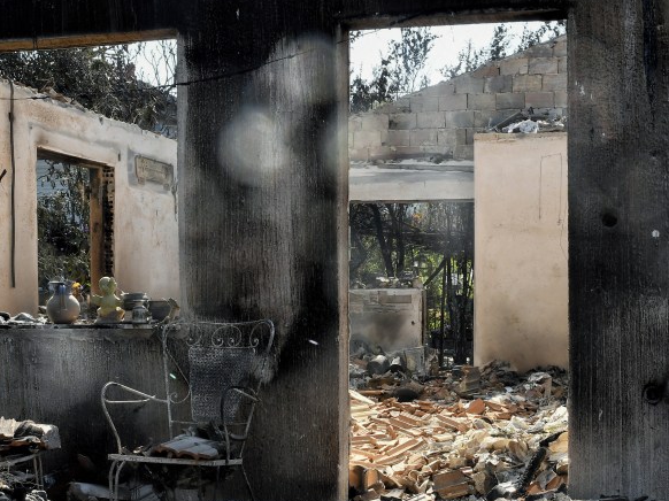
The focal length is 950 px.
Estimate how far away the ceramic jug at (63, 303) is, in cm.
636.7
